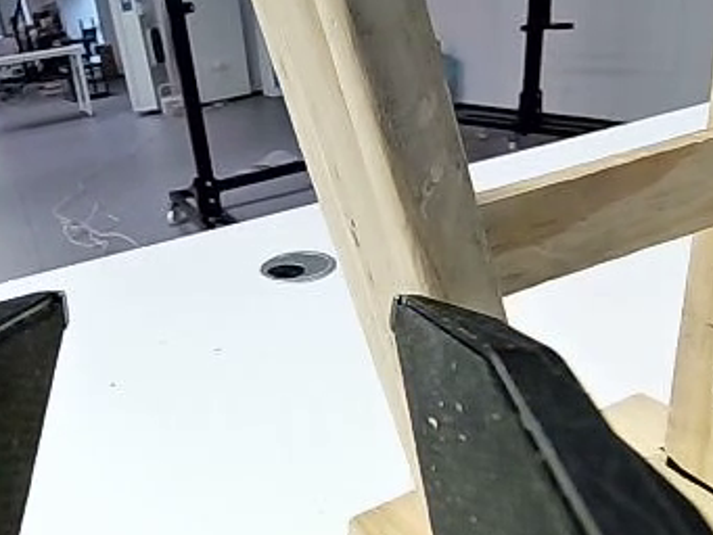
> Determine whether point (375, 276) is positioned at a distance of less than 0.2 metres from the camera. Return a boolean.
true
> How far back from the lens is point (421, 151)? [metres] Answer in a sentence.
Point (421, 151) sits about 0.131 metres away.
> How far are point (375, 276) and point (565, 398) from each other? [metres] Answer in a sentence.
My estimate is 0.084 metres.
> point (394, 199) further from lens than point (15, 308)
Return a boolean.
true
